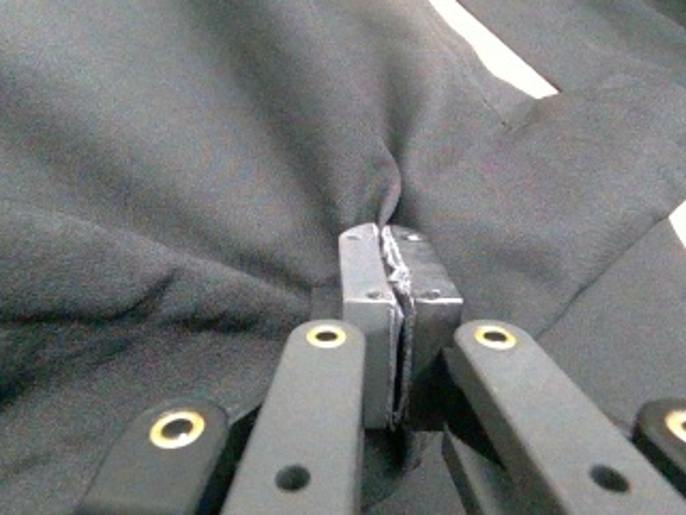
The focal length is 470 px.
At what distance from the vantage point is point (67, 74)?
5.22 inches

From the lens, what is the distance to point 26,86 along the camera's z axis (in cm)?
12.2

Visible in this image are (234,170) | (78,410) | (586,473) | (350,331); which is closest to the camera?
(586,473)

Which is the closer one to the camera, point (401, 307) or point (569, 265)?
point (401, 307)

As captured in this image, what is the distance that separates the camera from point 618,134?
0.22 m

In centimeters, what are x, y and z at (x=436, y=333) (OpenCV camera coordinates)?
(1.7, 1.4, 8.5)

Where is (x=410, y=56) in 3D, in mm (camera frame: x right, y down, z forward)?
(29, -86, 200)

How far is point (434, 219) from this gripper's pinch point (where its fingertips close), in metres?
0.07

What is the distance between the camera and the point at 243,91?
166 millimetres

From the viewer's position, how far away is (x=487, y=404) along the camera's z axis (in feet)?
0.21

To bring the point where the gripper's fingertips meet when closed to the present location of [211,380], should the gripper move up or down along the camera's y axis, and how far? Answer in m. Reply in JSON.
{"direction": "down", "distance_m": 0.027}

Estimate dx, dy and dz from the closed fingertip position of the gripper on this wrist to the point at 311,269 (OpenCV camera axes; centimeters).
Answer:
(-1.9, -0.2, 4.7)

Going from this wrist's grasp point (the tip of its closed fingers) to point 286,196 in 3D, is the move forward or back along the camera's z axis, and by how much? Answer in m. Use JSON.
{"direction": "forward", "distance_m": 0.050}

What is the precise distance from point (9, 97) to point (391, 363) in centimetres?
12.0

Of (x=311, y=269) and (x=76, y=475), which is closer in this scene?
(x=76, y=475)

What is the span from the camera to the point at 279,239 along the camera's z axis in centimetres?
15.6

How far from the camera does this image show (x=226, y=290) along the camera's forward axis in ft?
0.43

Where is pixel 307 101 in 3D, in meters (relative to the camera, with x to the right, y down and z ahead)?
(-0.013, -0.056, 0.165)

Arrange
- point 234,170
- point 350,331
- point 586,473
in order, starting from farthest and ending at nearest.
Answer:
1. point 234,170
2. point 350,331
3. point 586,473

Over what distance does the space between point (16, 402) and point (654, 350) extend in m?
0.22

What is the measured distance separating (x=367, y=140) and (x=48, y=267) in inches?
4.37

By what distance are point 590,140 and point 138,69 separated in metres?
0.19

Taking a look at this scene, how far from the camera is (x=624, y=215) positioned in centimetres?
19.7

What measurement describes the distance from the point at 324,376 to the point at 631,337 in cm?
17.4

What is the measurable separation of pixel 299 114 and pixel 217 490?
0.14 metres

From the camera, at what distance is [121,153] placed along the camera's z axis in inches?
5.18
